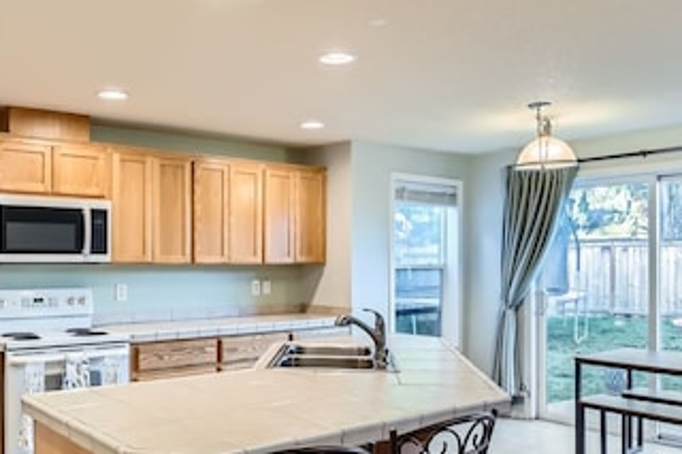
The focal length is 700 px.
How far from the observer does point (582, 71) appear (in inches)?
151

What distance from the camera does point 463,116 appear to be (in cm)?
494

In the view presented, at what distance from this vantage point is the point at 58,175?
4.27 metres

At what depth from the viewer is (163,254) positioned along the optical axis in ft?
15.9

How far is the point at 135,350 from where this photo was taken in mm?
4246

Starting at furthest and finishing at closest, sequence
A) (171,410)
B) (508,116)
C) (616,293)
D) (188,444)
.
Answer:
(616,293)
(508,116)
(171,410)
(188,444)

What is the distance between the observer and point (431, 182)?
21.3 feet

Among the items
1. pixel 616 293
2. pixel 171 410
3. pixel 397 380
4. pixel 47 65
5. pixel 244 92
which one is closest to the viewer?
pixel 171 410

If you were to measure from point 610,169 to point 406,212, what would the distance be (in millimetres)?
1601

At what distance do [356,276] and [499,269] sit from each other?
1495 mm

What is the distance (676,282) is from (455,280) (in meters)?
1.75

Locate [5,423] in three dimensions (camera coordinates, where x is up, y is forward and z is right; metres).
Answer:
(-1.11, 3.66, -1.89)

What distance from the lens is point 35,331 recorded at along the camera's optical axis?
4.26m

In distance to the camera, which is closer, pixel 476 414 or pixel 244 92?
pixel 476 414

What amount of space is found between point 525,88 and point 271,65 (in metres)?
1.52

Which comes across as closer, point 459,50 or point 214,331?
point 459,50

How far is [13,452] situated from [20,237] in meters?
1.28

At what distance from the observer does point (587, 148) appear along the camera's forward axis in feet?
19.9

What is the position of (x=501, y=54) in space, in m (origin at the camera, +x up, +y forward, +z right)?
(0.79, 3.46, 0.71)

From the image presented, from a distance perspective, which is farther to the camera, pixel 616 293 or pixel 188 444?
pixel 616 293

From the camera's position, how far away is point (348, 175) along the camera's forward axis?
5813 millimetres

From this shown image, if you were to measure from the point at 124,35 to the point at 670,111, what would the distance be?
365 cm

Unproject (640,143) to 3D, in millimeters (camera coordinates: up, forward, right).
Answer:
(608, 5758, 2185)
